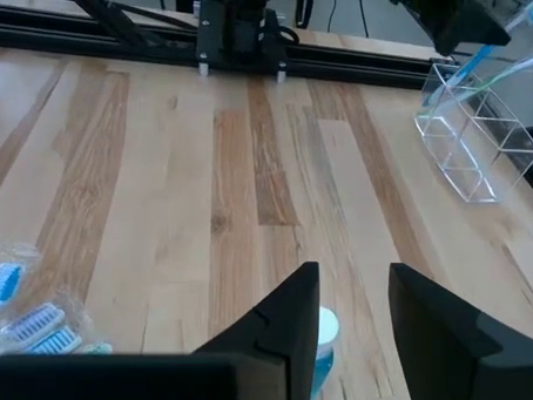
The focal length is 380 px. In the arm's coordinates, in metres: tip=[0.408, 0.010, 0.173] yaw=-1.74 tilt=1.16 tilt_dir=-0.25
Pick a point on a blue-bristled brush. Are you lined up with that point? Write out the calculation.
Blue-bristled brush: pixel (4, 283)
Spot straight below the gripper: below the picture
Gap right in the picture ≈ -0.187 m
Gap up in the picture ≈ 0.075 m
Picture right, in the arm's axes = (cos(yaw), sin(yaw)) = (cos(-1.74), sin(-1.74)) = (-0.168, -0.986)
Picture up, in the arm's axes = (-sin(yaw), cos(yaw)) = (0.986, -0.168)
Move = gap right * picture right + gap up * picture up = -0.187 * (-0.168, -0.986) + 0.075 * (0.986, -0.168) = (0.105, 0.172) m
Target = tip + move = (0.408, 0.010) + (0.105, 0.172) = (0.513, 0.182) m
Length of the move = sqrt(0.105^2 + 0.172^2) = 0.202 m
Lined up (within 0.02 m)? 0.202 >= 0.02, so no
